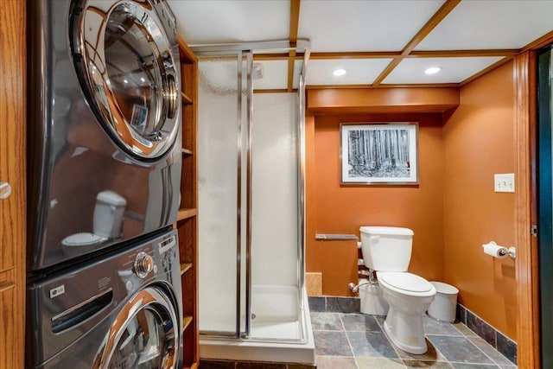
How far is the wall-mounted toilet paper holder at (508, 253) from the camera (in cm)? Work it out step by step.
Endpoints: (497, 252), (516, 252)
Physical size ≈ 13.3 cm
Size in pixels = 516 - 497 = 19 px
Focal length ≈ 240 px
Depth = focal length × physical size / size in pixels = 240 × 13.3 / 19 = 168.0 cm
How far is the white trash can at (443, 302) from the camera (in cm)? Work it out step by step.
Endpoints: (445, 283), (440, 321)
Physical size ≈ 36.0 cm
Size in pixels = √((445 - 440)² + (321 - 283)²) = 38 px
Depth = focal length × physical size / size in pixels = 240 × 36.0 / 38 = 227.4 cm
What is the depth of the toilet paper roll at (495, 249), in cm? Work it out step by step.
Endpoints: (482, 244), (507, 256)
Physical size ≈ 20.6 cm
Size in pixels = √((507 - 482)² + (256 - 244)²) = 28 px
Depth = focal length × physical size / size in pixels = 240 × 20.6 / 28 = 176.6 cm
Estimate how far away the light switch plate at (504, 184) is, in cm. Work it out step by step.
Endpoints: (493, 183), (515, 183)
Physical size ≈ 16.0 cm
Size in pixels = 515 - 493 = 22 px
Depth = focal length × physical size / size in pixels = 240 × 16.0 / 22 = 174.5 cm
